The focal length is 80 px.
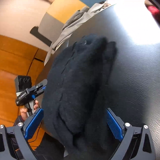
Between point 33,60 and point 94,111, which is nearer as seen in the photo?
point 94,111

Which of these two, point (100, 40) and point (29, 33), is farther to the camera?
point (29, 33)

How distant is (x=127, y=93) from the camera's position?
0.352 ft

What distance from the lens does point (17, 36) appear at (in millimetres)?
995

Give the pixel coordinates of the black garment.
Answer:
(79, 78)

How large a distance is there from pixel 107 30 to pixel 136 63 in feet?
0.49

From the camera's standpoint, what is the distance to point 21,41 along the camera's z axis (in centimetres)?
110.5

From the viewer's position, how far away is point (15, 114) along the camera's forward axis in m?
0.74

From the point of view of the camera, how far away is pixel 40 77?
71.7 cm

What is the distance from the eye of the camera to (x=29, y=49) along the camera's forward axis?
1210 millimetres

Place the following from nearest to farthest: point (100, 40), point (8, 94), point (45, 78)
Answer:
point (100, 40), point (45, 78), point (8, 94)

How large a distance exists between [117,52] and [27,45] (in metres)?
1.72

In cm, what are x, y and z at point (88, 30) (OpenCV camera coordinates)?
(4.1, -21.9, 28.1)

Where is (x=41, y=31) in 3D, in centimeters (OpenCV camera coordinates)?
(-56.1, -76.7, 89.1)

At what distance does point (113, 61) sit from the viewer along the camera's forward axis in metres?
0.15

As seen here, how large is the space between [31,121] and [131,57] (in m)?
0.19

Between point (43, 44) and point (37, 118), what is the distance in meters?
1.64

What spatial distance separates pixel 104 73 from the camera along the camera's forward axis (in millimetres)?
156
